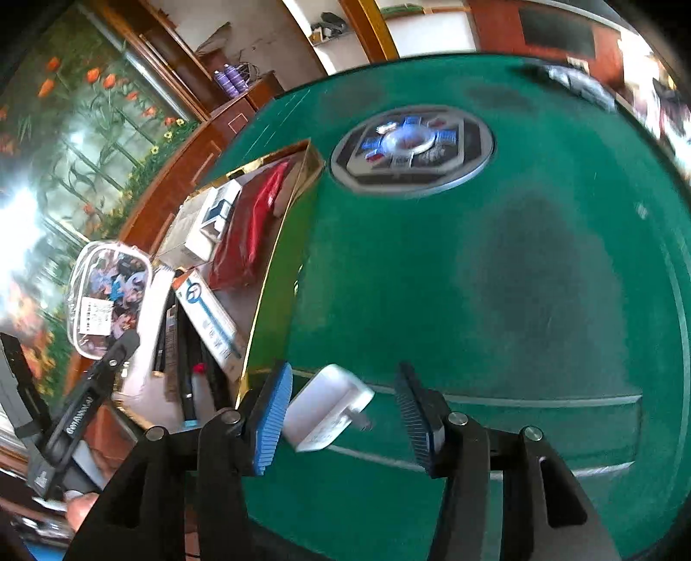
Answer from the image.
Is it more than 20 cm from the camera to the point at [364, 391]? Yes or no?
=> no
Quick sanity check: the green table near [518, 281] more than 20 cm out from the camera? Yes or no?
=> no
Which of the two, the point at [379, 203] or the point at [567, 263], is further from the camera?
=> the point at [379, 203]
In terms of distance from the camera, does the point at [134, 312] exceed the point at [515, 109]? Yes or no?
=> no
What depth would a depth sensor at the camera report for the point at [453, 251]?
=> approx. 18.1 cm
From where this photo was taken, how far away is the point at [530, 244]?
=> approx. 15.6 cm
